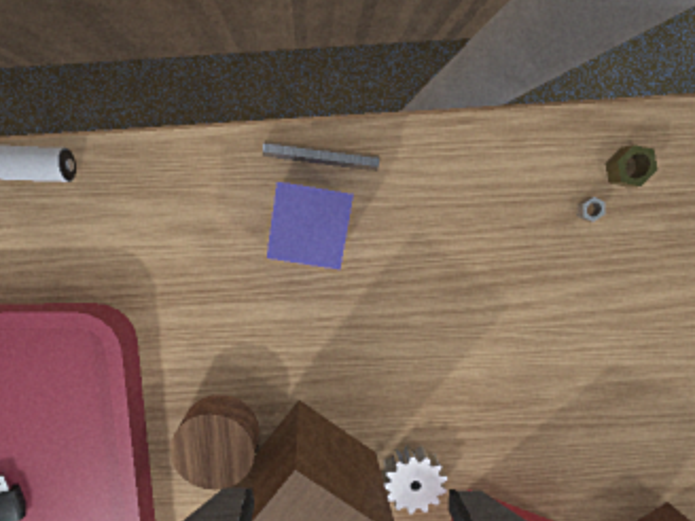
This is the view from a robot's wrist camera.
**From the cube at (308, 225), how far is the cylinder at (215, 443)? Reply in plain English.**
About 4.4 inches apart.

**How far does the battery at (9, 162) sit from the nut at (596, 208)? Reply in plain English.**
That's roughly 10.2 inches.

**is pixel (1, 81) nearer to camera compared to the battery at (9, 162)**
no

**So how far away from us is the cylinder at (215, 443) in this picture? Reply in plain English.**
Maybe 7.4 inches.

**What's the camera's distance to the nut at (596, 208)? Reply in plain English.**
The nut at (596, 208) sits about 8.3 inches away.

